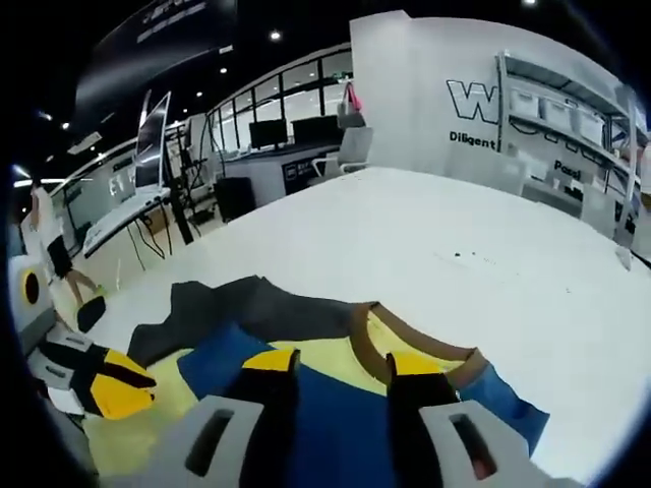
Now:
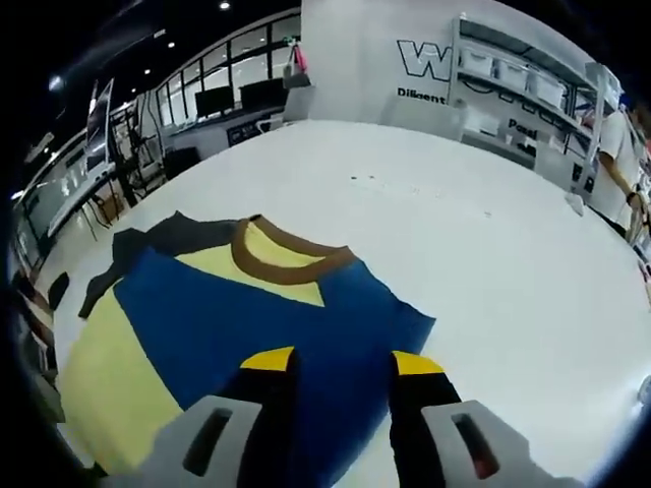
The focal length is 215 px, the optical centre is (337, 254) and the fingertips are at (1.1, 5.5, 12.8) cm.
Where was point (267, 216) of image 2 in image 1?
[385, 304]
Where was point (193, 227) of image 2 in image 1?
[287, 301]
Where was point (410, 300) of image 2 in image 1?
[526, 398]
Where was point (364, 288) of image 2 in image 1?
[496, 394]
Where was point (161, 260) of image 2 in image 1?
[253, 345]
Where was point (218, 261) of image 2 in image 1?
[336, 359]
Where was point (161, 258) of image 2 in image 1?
[250, 342]
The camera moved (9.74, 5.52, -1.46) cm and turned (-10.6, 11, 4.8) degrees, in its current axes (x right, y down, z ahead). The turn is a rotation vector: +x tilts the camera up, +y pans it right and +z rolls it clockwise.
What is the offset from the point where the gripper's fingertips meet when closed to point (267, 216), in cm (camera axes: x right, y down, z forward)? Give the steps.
In image 1: (385, 304)
Lens distortion: too large to triangulate
Depth by eye ≈ 26.4 cm
Right of the camera ≈ -9.1 cm
Down from the camera ≈ -5.0 cm
From the fingertips = (right, down, depth) − fingertips = (-9.1, -5.0, 26.4) − (1.1, 5.5, 12.8) = (-10.2, -10.5, 13.6) cm
Is that point where the fingertips would close? no
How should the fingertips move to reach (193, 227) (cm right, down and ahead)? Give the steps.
In image 1: (287, 301)
Lens distortion: too large to triangulate
Depth by eye ≈ 23.6 cm
Right of the camera ≈ -18.9 cm
Down from the camera ≈ -3.6 cm
From the fingertips = (right, down, depth) − fingertips = (-18.9, -3.6, 23.6) − (1.1, 5.5, 12.8) = (-20.0, -9.1, 10.8) cm
Is that point where the fingertips would close? no
